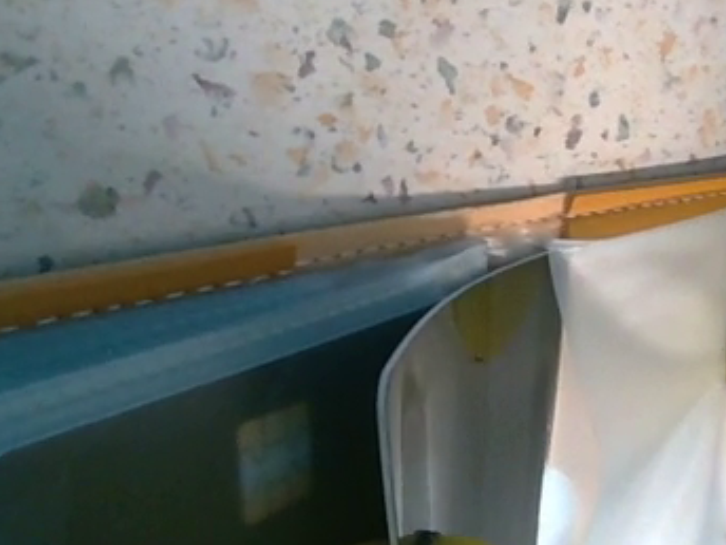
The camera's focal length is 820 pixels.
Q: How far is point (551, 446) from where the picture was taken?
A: About 11.8cm.
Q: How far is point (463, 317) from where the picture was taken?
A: About 10.1cm.
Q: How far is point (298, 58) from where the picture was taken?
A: About 8.5cm.
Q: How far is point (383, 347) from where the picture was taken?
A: About 9.4cm.
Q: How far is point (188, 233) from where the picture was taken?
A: About 8.4cm.
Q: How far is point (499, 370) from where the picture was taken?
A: About 10.7cm.
